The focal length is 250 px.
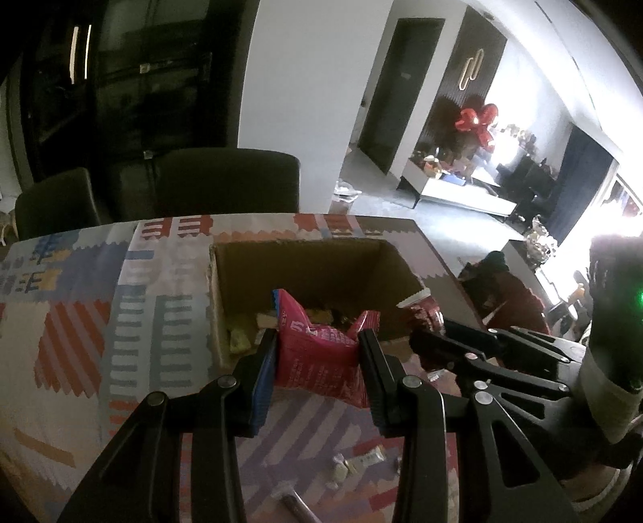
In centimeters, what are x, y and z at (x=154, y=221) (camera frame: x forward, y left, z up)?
(45.9, 37.0, 11.7)

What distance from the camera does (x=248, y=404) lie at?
7.0 centimetres

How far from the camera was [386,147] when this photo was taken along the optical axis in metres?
2.723

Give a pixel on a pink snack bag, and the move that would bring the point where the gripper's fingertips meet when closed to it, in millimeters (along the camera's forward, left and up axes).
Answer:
(318, 354), offset (-23, 0, -2)

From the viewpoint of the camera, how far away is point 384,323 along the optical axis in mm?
355

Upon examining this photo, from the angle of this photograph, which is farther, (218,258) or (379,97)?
(379,97)

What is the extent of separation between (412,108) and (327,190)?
1658 mm

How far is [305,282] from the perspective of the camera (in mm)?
344

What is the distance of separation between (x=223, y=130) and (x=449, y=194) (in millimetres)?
2182

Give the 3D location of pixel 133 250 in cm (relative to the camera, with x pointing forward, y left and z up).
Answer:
(39.8, 37.5, 4.7)

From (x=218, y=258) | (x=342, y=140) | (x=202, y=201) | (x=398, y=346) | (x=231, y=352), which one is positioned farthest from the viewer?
(x=342, y=140)

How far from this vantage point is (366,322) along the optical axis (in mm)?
134

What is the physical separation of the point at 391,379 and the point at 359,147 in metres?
3.708

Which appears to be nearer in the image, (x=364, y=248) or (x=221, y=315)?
(x=221, y=315)

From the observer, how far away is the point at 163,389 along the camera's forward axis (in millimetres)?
265

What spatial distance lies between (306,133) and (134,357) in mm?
1224

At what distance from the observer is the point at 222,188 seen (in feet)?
1.782

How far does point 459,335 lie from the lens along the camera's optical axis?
0.149 m
